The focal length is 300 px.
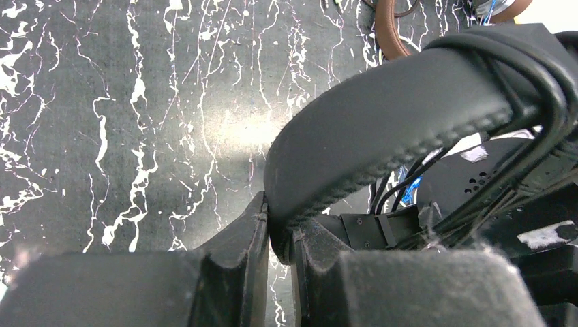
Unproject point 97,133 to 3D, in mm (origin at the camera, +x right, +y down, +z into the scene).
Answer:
(-201, -36, 315)

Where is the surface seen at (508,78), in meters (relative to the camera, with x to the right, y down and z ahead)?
(0.058, -0.023, 0.076)

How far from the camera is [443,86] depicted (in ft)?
0.260

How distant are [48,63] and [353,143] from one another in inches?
14.13

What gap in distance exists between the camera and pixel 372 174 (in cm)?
8.0

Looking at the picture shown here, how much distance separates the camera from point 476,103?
0.075 m

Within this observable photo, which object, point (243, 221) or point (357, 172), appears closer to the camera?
point (357, 172)

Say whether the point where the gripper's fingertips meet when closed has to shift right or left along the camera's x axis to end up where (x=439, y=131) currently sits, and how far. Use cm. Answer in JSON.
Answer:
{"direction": "right", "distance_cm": 4.2}

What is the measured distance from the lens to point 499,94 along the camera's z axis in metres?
0.075

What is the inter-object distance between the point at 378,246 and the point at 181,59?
28.8 cm

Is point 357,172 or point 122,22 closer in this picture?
point 357,172

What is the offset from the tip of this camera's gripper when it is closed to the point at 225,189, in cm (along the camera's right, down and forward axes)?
(-6.7, 0.9, 20.0)

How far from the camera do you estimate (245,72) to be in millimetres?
353

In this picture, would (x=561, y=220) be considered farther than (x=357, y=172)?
Yes

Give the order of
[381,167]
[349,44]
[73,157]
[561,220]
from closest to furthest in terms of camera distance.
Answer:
[381,167] → [561,220] → [73,157] → [349,44]

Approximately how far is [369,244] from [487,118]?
0.428ft

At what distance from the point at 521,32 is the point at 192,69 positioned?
317 millimetres

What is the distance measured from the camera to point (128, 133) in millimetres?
323

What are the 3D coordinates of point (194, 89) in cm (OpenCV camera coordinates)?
(-10.3, -8.9, 33.9)

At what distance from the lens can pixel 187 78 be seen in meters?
0.337

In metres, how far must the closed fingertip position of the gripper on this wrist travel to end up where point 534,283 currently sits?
0.141

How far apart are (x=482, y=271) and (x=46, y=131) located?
38.5cm

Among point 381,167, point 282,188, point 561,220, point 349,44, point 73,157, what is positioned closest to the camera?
point 381,167

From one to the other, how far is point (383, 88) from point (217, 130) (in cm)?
28.2

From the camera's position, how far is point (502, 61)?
0.253ft

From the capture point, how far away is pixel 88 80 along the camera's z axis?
31.2cm

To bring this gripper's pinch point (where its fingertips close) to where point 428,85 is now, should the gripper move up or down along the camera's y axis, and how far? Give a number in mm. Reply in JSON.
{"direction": "up", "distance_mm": 40}
